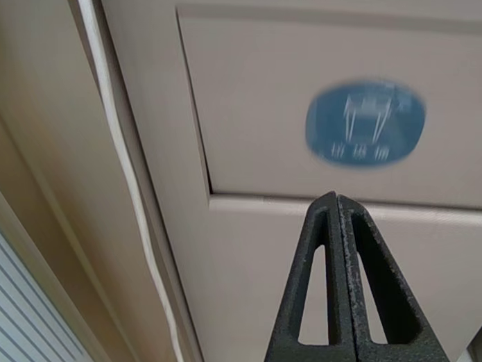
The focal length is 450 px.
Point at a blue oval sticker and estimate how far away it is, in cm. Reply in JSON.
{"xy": [367, 114], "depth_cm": 38.7}
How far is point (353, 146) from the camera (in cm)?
42.0
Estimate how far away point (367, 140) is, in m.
0.413
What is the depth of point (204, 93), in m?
0.374
